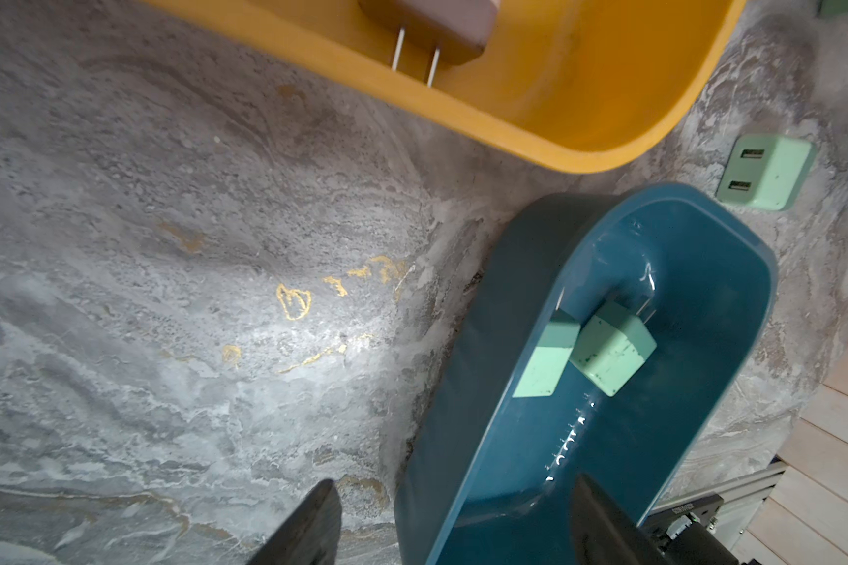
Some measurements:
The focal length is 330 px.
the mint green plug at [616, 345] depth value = 7.7 inches.
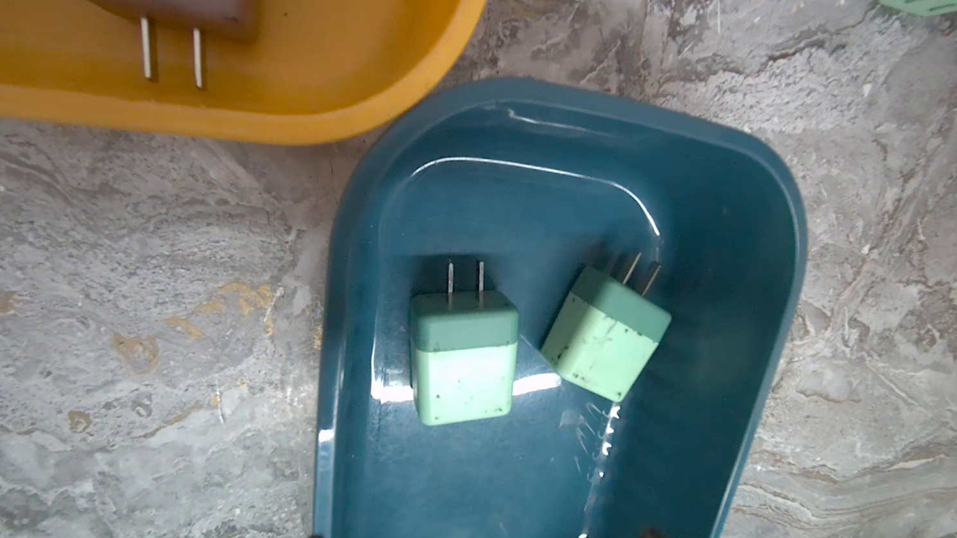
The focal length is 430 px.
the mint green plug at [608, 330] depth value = 7.1 inches.
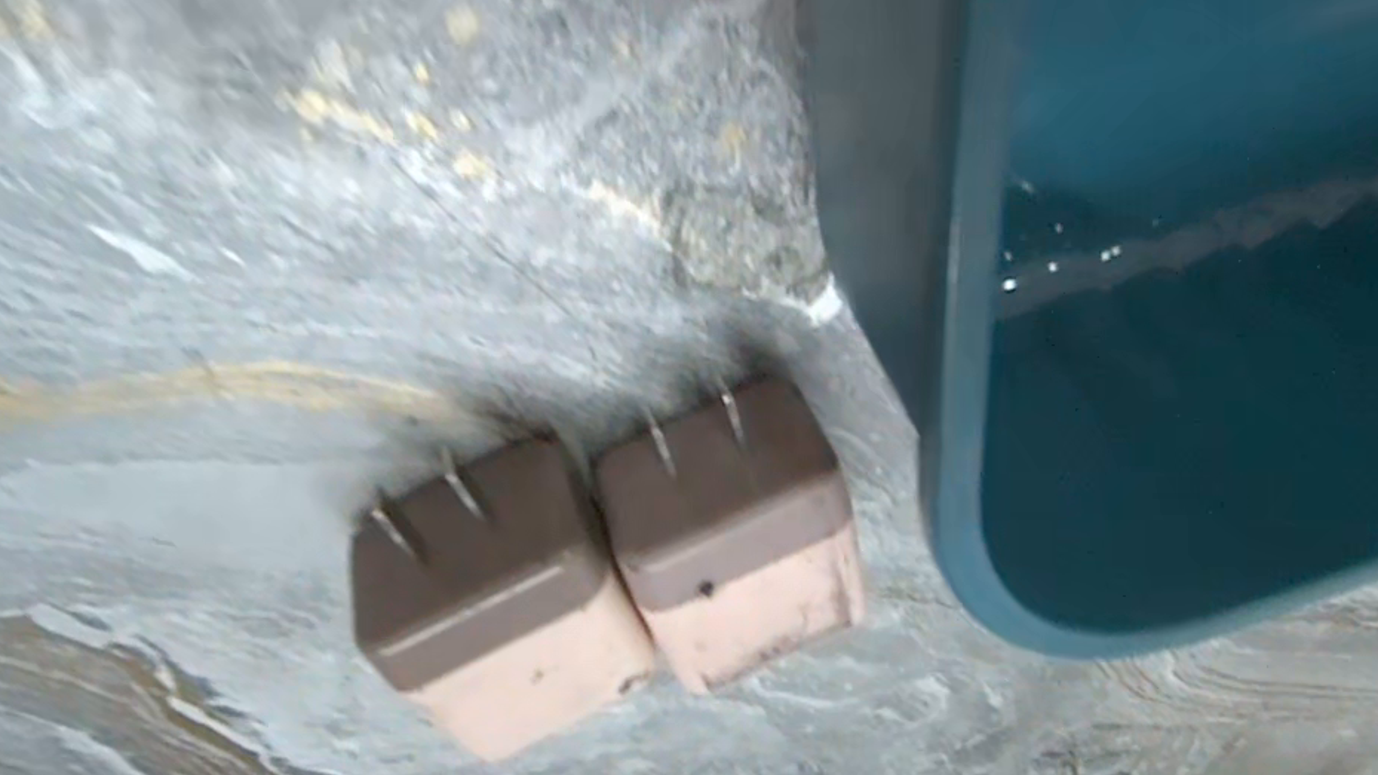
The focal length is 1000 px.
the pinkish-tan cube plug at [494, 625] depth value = 6.5 inches.
